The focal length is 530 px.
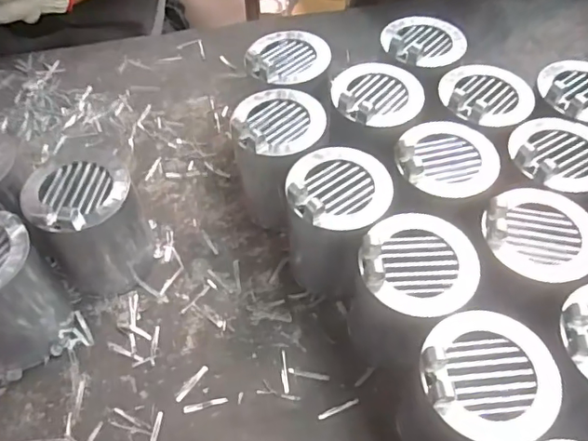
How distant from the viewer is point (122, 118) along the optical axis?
2.094 ft

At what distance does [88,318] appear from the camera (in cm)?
49.1

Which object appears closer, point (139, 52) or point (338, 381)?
point (338, 381)

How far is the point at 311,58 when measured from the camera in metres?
0.533

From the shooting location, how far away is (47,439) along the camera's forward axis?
1.411 ft

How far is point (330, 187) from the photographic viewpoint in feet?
1.436

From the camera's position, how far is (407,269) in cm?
40.1

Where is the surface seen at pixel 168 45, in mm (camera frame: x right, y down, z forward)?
(-169, -237, 723)

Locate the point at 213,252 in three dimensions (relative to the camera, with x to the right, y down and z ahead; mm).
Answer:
(-80, 32, 533)

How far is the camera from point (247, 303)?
1.642 ft

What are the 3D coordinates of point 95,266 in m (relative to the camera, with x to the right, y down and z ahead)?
(-0.181, 0.042, 0.487)

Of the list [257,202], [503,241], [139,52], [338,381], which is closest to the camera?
[503,241]

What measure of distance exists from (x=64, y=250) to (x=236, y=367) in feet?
0.592

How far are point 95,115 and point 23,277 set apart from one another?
0.285m

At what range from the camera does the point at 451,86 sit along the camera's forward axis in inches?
19.79

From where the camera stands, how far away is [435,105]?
1.642 ft

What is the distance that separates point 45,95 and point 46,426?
1.336 ft

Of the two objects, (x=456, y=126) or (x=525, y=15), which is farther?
(x=525, y=15)

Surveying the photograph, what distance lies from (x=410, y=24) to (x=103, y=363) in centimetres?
44.9

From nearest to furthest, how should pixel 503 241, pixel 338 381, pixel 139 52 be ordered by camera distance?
pixel 503 241, pixel 338 381, pixel 139 52

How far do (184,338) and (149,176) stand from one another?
198mm

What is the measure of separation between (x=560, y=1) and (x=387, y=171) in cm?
51.0

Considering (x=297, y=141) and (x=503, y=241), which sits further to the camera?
(x=297, y=141)
